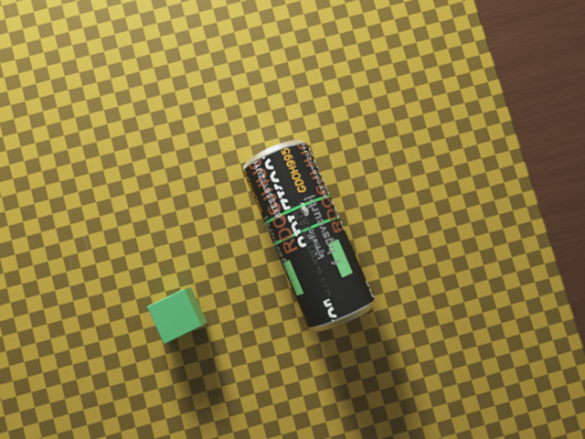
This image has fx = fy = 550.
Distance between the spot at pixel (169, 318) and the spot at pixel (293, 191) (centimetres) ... 13
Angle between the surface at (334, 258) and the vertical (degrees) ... 71
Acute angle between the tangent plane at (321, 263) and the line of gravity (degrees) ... 88
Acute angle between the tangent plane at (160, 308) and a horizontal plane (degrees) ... 0
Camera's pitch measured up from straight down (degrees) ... 5
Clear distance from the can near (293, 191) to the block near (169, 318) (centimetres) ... 7
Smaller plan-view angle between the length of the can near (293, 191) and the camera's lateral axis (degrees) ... 67
